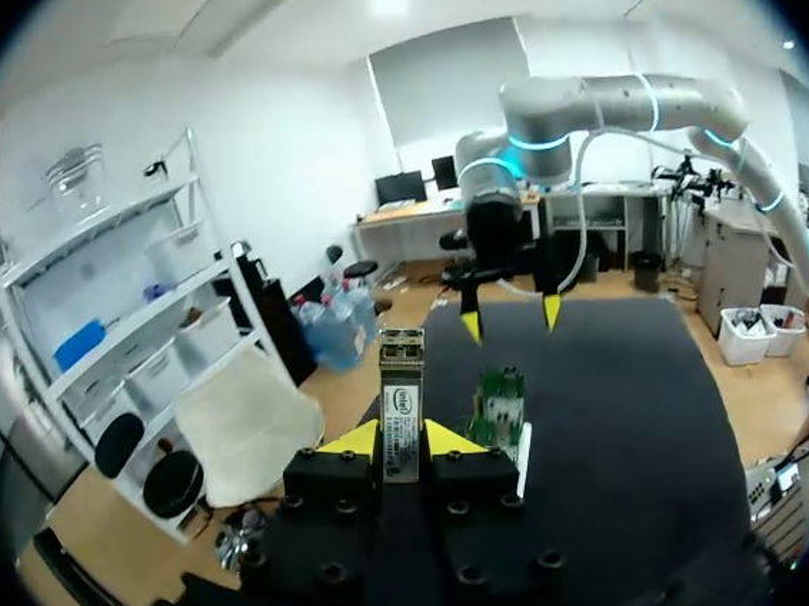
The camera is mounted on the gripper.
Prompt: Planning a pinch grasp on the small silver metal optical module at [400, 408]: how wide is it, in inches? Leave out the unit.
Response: 0.6

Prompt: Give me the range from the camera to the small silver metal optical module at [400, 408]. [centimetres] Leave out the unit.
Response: 11.2

